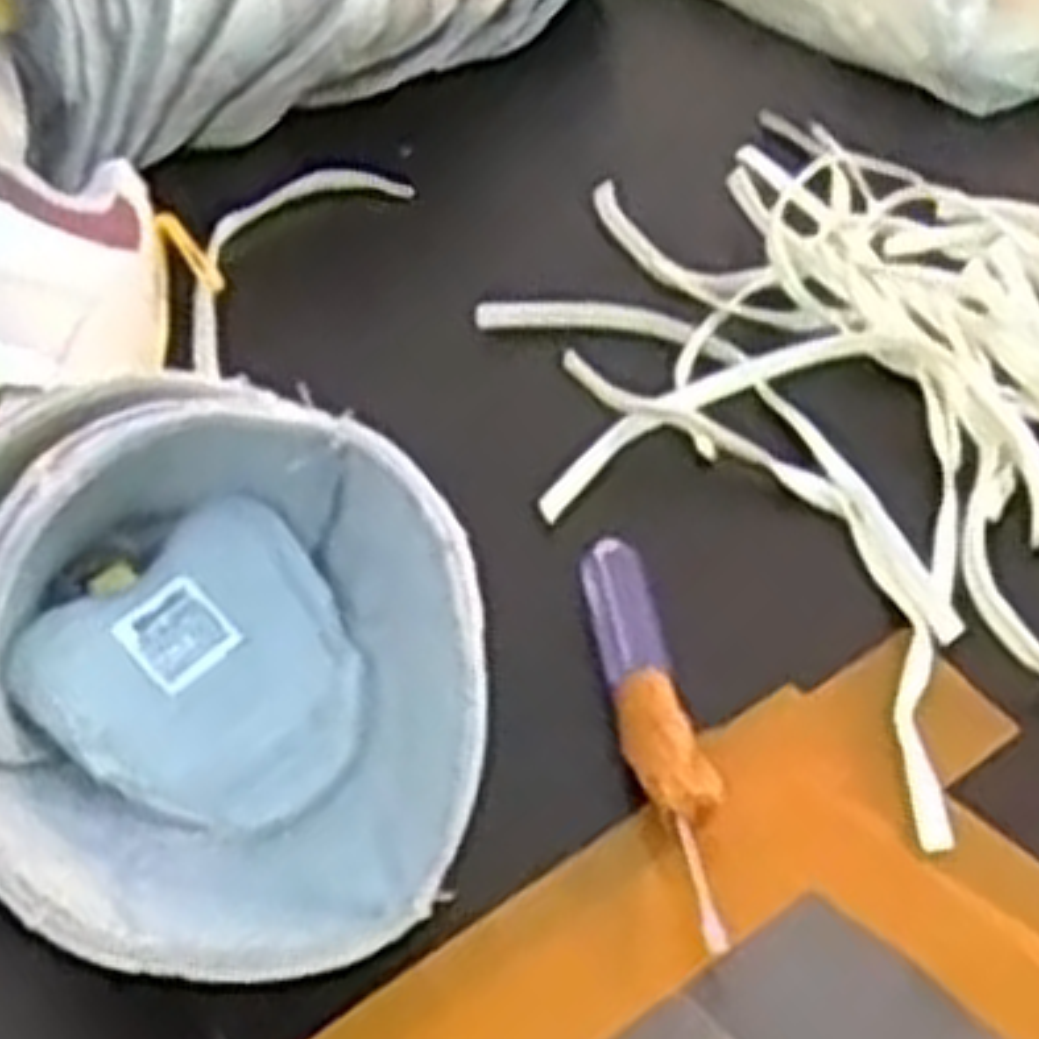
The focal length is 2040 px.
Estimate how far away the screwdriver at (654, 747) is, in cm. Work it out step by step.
Opposite edges: (586, 551), (730, 947)
True span across the view ≈ 9.6 cm
Apparent span = √((730 − 586)² + (947 − 551)²) = 421 px
Distance from the camera = focal length × true span ÷ apparent span = 2040 × 9.6 ÷ 421 = 46.5 cm
